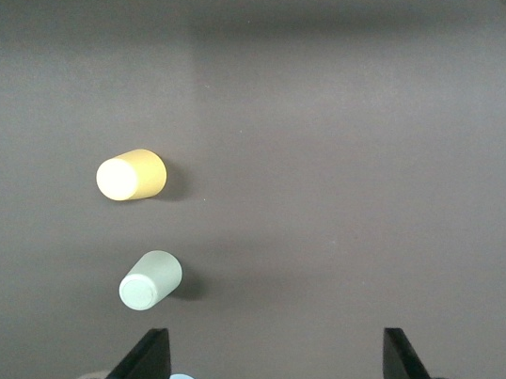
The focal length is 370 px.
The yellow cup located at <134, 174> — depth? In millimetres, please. 488 millimetres.
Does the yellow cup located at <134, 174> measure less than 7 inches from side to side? Yes.
